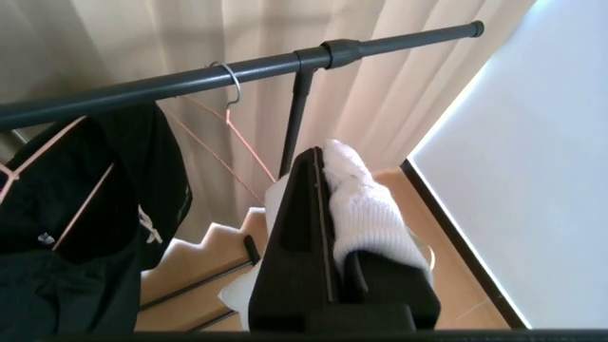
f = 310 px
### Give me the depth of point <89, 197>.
I'd estimate 460 millimetres.

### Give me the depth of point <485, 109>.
I'd estimate 1256 millimetres.

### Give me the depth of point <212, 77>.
I'd estimate 297 millimetres.

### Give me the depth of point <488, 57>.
I'd estimate 1177 millimetres.

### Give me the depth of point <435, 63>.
I'd estimate 1068 millimetres.

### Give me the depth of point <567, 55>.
I'd estimate 960 millimetres.

